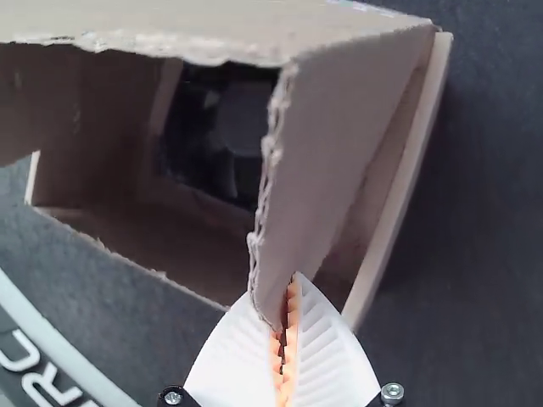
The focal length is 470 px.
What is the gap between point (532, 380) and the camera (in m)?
0.217

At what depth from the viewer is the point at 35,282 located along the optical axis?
0.340m

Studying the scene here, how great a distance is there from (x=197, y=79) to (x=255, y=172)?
0.061 meters

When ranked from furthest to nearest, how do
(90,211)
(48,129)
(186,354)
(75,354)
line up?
(75,354) → (186,354) → (90,211) → (48,129)

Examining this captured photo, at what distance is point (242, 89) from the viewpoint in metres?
0.230

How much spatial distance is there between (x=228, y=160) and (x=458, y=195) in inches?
4.75

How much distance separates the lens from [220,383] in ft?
0.350

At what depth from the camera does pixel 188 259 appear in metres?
0.212

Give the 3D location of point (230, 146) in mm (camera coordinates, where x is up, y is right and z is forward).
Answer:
(34, -24, 235)

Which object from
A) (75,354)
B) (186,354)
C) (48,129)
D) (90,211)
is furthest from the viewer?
(75,354)

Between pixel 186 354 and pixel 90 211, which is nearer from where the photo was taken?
pixel 90 211

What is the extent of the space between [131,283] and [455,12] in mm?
265

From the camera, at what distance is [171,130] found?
0.806 feet

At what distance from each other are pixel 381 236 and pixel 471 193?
0.292 ft

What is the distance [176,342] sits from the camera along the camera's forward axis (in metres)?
0.293

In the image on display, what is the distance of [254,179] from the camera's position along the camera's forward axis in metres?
0.237

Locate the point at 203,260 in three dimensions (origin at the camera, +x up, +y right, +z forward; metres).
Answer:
(-0.022, -0.035, 0.215)

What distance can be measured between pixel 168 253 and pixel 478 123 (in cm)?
16.8

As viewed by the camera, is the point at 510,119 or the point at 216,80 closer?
the point at 510,119

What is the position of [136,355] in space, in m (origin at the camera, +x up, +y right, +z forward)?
(-0.102, -0.101, 0.307)

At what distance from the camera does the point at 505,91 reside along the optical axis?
0.212 m

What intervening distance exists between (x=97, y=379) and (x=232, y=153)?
22.3cm

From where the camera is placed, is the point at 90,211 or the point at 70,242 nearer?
the point at 90,211
